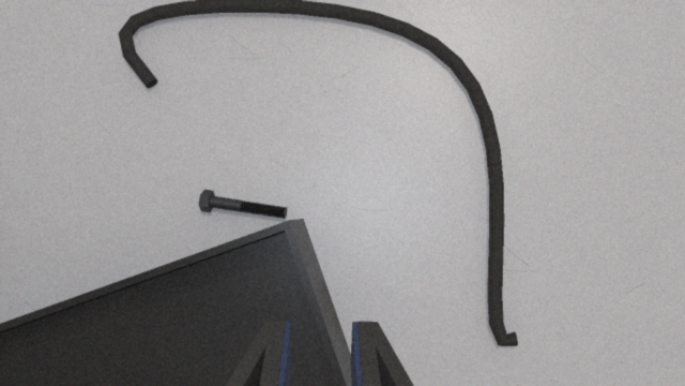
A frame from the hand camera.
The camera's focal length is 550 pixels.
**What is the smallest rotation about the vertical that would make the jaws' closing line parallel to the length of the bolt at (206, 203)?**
8 degrees

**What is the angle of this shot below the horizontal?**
85 degrees

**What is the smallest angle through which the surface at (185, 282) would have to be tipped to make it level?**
0 degrees

